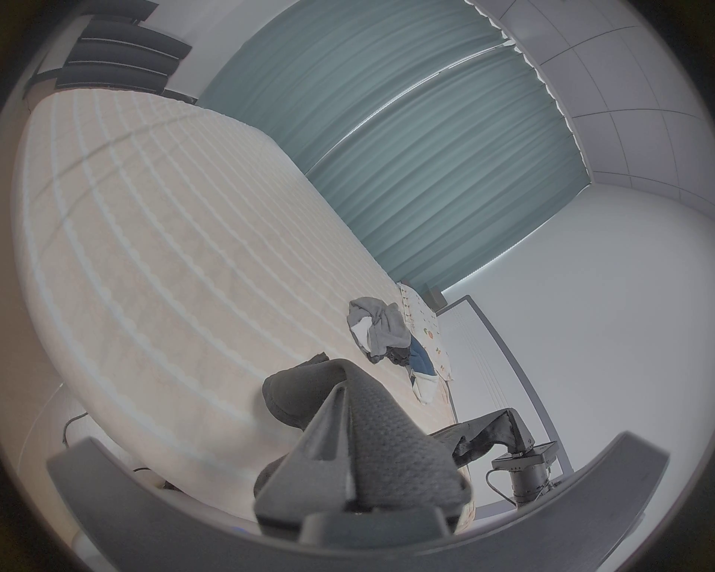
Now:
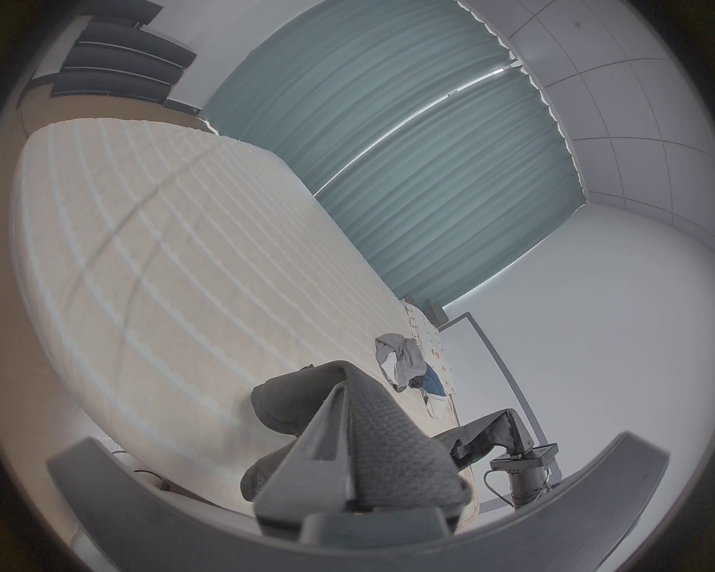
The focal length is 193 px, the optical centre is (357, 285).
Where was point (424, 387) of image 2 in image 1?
[411, 365]
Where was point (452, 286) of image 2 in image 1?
[451, 270]
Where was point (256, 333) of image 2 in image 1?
[183, 250]
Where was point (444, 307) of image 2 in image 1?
[443, 292]
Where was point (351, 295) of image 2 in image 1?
[326, 256]
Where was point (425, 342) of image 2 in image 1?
[417, 321]
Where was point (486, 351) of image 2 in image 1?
[487, 334]
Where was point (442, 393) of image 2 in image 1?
[432, 373]
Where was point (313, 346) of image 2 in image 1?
[255, 282]
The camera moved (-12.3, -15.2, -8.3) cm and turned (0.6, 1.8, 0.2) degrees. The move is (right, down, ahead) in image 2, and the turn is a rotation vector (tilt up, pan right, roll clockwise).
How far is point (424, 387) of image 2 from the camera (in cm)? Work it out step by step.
Same point in image 1: (411, 365)
Lens distortion: too large to triangulate
Depth ≈ 83.0 cm
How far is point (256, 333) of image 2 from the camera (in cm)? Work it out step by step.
Same point in image 1: (183, 250)
Lens distortion: too large to triangulate
Depth ≈ 34.4 cm
